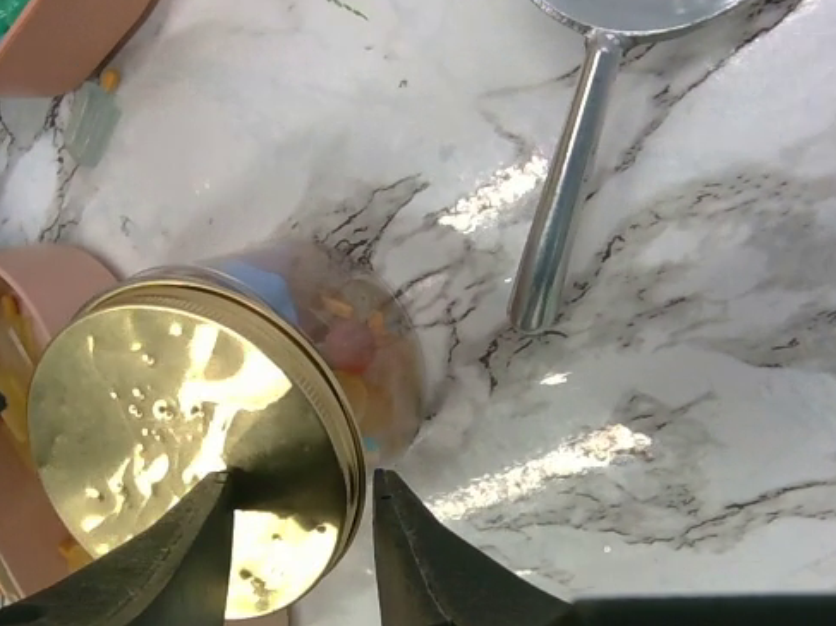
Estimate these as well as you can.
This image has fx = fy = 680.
Do I correct left or right to get aligned with the metal spoon at (584, 122)? Going by the photo, right.
What is the projected distance from the fingertips to the metal spoon at (584, 122) along the approach direction? Around 4.5 centimeters forward.
